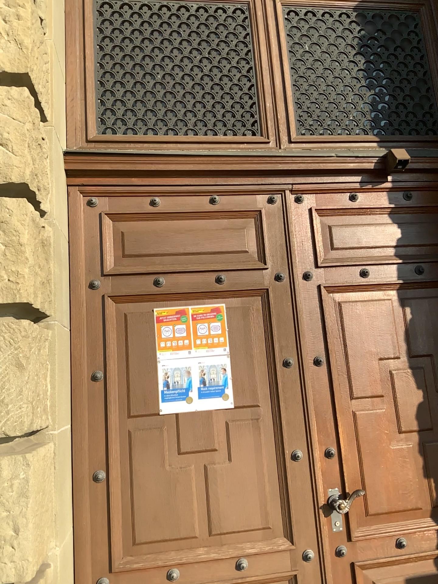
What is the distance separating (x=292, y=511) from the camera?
269 cm

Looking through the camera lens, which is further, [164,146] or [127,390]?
[164,146]

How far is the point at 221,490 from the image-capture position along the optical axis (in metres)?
2.67

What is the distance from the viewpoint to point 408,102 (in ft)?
11.0

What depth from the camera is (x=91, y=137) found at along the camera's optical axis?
114 inches

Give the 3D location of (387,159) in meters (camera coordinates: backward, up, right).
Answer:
(-3.11, 0.81, 1.09)

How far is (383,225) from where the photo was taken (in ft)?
10.2

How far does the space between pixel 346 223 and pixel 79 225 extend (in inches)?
64.7

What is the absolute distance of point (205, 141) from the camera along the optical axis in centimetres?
300

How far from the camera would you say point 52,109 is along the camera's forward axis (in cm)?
250

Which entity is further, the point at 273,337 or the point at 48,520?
the point at 273,337

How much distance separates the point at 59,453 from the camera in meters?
2.27

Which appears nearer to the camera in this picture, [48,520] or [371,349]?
[48,520]

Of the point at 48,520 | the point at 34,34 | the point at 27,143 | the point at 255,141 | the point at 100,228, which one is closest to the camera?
the point at 48,520

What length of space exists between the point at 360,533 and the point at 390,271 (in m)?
1.55

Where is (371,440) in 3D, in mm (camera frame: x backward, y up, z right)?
(-2834, -904, 899)

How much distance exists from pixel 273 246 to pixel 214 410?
1.04 metres

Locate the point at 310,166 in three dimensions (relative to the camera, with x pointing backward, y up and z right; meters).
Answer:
(-3.05, 0.75, 0.58)

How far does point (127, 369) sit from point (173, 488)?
69cm

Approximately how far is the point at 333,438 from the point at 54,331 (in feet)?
5.45

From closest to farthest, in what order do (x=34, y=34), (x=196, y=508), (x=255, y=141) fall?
(x=34, y=34)
(x=196, y=508)
(x=255, y=141)

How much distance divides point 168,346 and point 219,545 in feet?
3.60

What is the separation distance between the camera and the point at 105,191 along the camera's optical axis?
2.87m
